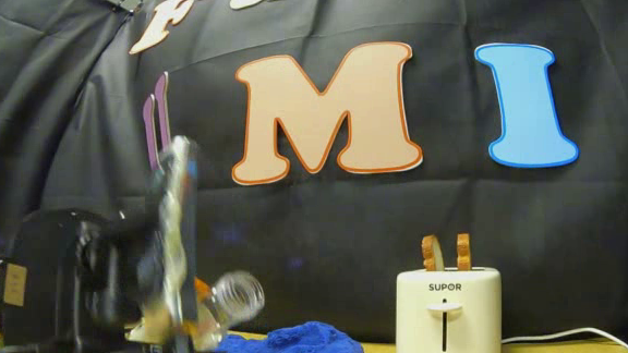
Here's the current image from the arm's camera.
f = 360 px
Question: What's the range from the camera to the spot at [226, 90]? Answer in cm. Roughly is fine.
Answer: 80 cm

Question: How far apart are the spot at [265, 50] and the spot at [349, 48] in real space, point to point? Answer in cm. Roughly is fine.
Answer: 21 cm

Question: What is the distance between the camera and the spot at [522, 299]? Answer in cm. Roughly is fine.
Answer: 48 cm

